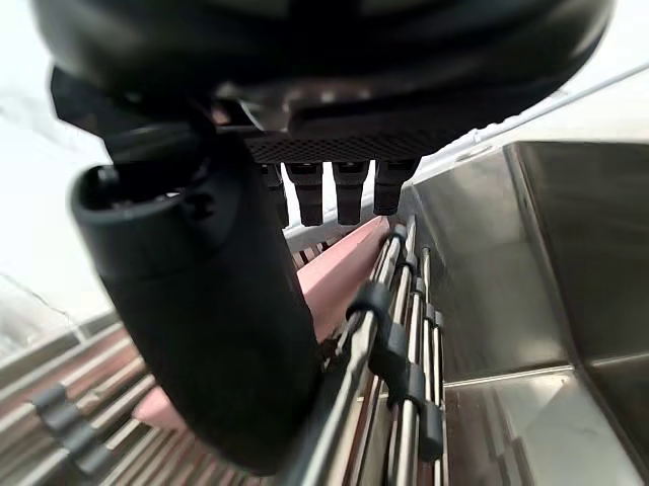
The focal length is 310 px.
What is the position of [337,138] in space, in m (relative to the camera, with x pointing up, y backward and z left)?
(0.026, -0.073, -0.002)

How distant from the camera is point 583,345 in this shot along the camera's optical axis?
28.0 centimetres

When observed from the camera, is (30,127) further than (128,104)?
Yes

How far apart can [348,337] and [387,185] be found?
0.281ft

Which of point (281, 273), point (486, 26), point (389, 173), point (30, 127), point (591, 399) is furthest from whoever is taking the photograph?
point (30, 127)

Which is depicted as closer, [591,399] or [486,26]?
[486,26]

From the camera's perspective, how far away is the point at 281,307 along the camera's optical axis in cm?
6.5

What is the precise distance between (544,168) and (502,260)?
3.62 inches

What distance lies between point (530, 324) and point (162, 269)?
1.082ft

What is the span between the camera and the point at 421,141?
7.2cm

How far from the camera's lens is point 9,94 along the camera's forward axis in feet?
1.848

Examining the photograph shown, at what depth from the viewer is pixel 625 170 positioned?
0.577 ft

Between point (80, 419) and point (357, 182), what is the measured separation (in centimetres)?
22.2

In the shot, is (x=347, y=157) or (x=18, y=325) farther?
(x=18, y=325)

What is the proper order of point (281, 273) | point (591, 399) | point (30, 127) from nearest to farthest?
point (281, 273), point (591, 399), point (30, 127)

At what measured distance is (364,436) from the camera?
2.90 inches

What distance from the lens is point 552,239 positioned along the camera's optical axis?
247 millimetres

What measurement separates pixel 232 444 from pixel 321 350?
0.029 meters

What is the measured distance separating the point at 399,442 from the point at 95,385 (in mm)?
217

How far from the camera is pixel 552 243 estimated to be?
24.9cm

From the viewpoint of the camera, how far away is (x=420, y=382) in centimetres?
10.1

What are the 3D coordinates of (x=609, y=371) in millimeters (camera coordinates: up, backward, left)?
(-110, -269, -248)

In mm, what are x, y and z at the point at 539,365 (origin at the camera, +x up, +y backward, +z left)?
(-116, -303, -207)
